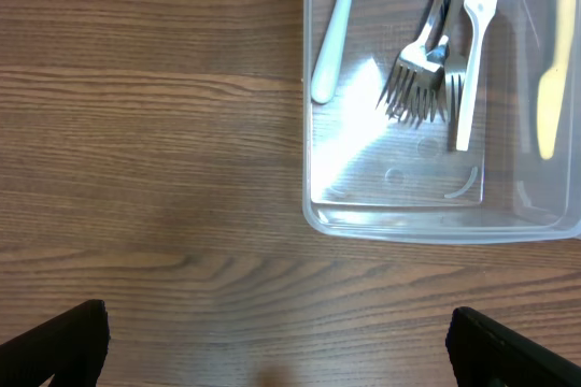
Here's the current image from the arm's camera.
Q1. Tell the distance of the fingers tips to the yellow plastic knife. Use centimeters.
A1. 34.7 centimetres.

